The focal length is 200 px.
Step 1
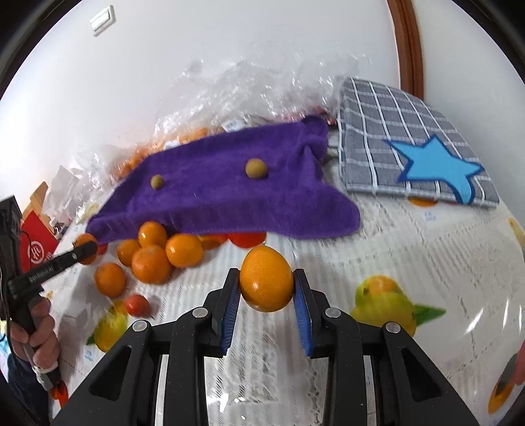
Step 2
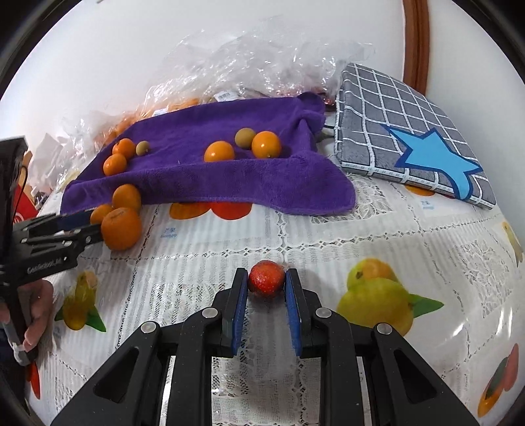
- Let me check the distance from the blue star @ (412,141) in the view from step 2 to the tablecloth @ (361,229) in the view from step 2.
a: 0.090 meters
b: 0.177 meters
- b
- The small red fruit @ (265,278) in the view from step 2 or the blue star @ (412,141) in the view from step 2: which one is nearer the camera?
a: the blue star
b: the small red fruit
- b
